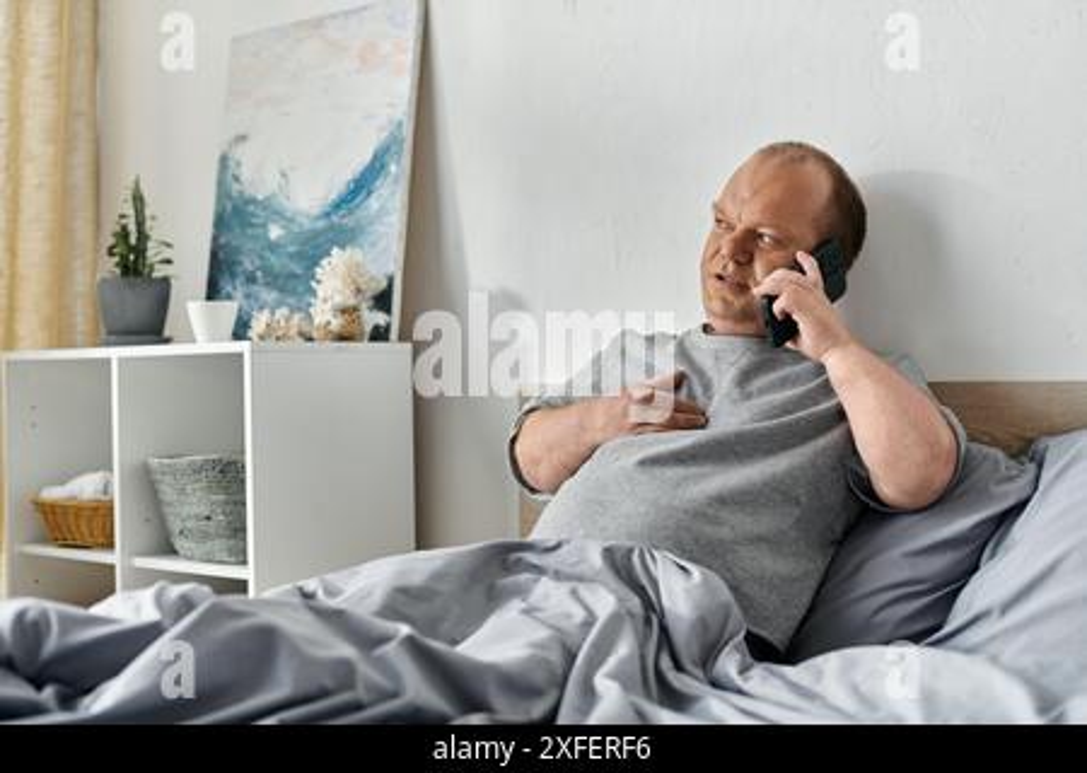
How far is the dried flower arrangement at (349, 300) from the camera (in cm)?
242.8
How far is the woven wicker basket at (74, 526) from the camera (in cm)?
267.8
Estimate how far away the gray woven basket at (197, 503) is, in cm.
240.4
